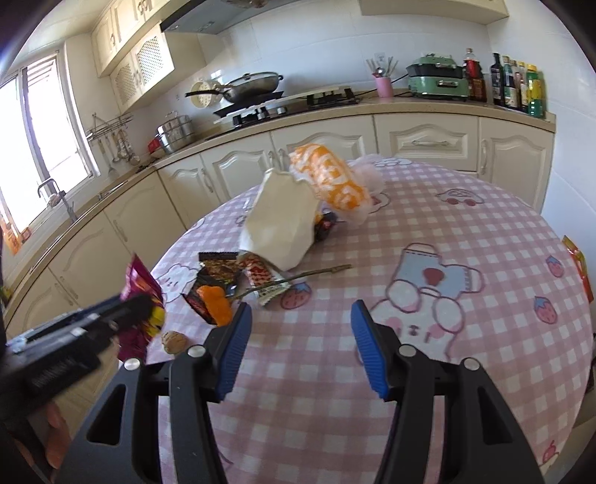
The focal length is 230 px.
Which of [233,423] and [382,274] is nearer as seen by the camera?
[233,423]

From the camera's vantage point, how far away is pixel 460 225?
0.214 metres

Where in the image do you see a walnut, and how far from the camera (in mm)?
(173,341), 176 mm

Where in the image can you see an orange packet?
(579, 261)

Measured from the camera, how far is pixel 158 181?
3.837ft

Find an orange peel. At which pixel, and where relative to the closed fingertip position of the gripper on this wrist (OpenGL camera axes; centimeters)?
[216, 302], offset (-6.9, -0.6, -4.4)

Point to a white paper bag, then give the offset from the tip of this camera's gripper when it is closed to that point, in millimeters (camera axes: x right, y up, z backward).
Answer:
(279, 223), offset (-20, 59, -78)

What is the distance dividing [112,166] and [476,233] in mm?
2064

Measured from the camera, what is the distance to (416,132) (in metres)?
0.664

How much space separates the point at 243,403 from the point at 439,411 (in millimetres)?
129

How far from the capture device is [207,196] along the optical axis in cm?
117.1

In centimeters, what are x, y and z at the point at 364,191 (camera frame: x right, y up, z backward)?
(6.1, 5.6, -21.0)

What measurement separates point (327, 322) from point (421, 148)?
79.3 centimetres

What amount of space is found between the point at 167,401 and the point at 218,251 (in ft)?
0.665

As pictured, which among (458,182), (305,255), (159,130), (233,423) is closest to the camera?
(233,423)

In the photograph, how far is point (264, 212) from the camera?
209mm

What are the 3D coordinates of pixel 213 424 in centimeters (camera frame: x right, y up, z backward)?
(-6.2, -12.4, -11.8)

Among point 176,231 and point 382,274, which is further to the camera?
point 176,231

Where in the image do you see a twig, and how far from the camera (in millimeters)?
[301,275], 219 millimeters

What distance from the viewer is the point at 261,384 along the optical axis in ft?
0.465

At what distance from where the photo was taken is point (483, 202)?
23.4 cm

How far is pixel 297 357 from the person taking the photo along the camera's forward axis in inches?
6.04
